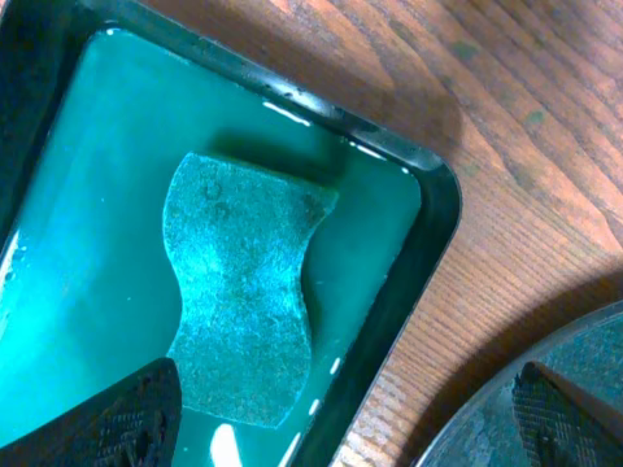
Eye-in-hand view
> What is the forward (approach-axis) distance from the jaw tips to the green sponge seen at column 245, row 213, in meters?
The green sponge seen at column 245, row 213: 0.091m.
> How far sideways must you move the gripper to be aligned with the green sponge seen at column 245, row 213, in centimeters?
About 4.2cm to the left.
